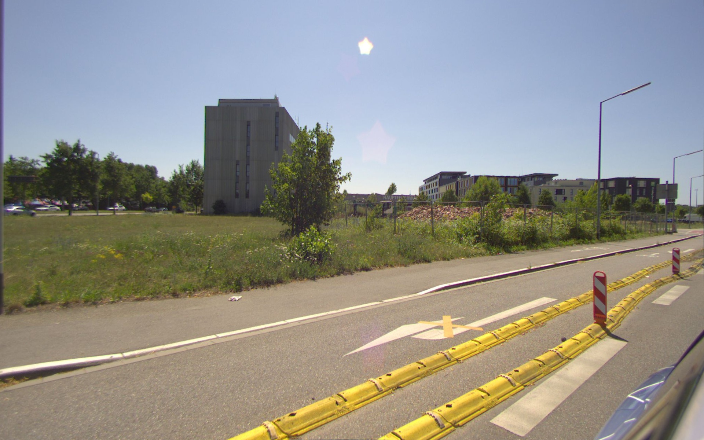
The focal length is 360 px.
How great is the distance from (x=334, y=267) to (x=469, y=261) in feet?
16.0

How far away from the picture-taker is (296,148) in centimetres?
1716

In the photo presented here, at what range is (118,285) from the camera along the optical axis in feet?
20.8

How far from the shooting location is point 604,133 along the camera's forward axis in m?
22.0

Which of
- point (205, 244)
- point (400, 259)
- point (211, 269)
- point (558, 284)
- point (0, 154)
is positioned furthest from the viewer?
point (205, 244)

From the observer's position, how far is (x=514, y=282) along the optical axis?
8.35 meters

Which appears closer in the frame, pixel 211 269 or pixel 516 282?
pixel 211 269

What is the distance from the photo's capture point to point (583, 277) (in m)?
9.26

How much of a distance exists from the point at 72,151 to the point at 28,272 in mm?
54566

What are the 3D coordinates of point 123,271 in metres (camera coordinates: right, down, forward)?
(-4.27, 1.02, 6.93)

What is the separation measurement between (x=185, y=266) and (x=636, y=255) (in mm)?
17208

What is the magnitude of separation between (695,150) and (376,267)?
1919 inches

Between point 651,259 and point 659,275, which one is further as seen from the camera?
point 651,259

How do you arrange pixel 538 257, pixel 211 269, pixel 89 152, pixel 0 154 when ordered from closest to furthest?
pixel 0 154 < pixel 211 269 < pixel 538 257 < pixel 89 152

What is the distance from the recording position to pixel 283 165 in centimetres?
1598

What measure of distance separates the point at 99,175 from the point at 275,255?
5787cm

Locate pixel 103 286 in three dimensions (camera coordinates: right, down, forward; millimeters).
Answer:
(-4047, 1137, 6053)

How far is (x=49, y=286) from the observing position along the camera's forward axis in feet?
19.9

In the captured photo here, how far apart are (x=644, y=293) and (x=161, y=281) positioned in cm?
914

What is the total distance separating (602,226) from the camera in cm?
2214

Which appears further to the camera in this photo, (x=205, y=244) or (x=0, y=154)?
(x=205, y=244)

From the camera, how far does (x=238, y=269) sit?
7.60 meters

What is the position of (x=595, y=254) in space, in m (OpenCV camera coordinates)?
(9.93, 1.48, 14.56)
